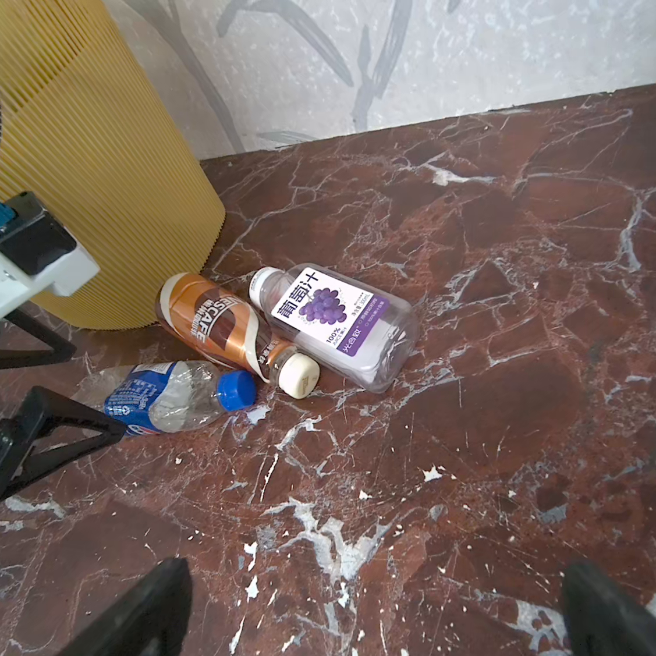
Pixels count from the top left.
How far does the blue cap seen at (235, 384) sit to either side of the jaws?
left: 4.2 inches

Robot, how far forward along the approach axis is the blue cap seen at (235, 384) from your fingertips?
8.4 inches

